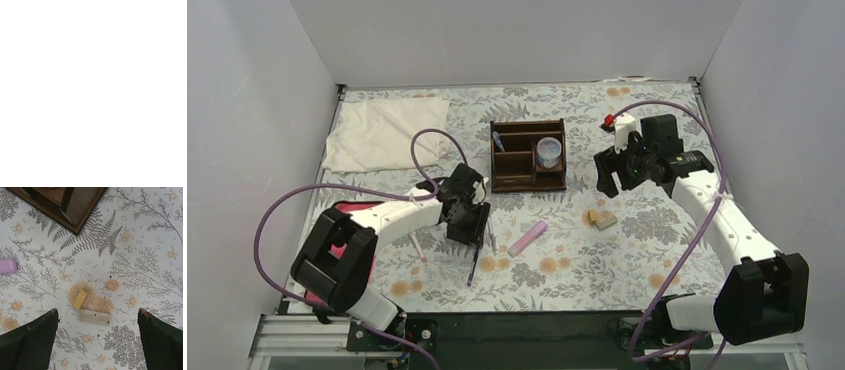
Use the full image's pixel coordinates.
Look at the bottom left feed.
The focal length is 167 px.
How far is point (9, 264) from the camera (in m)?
0.268
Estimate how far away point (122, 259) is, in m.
0.275
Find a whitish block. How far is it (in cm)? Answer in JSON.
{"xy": [95, 316], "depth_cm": 27.9}
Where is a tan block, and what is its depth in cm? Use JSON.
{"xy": [80, 298], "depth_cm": 26.5}
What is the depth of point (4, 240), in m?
0.282
